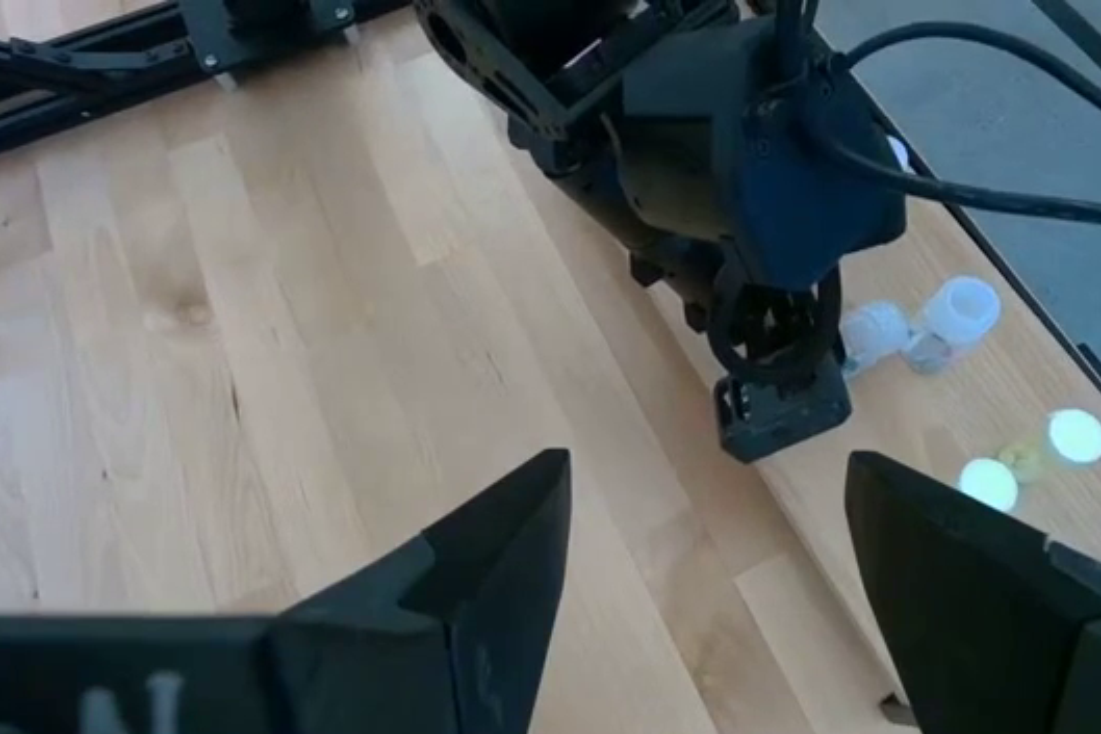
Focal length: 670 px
The small whitish medicine bottle at column 960, row 312 is at a depth of 343 mm.
To grasp the small whitish medicine bottle at column 960, row 312, the gripper must open about 32 mm.
The maximum extent of the small whitish medicine bottle at column 960, row 312 is roughly 64 mm.
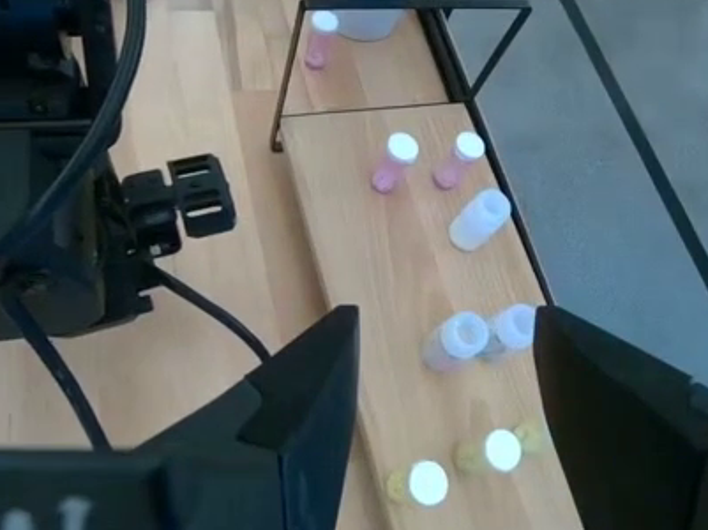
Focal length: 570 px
The small whitish medicine bottle at column 458, row 340 is at a depth of 415 mm.
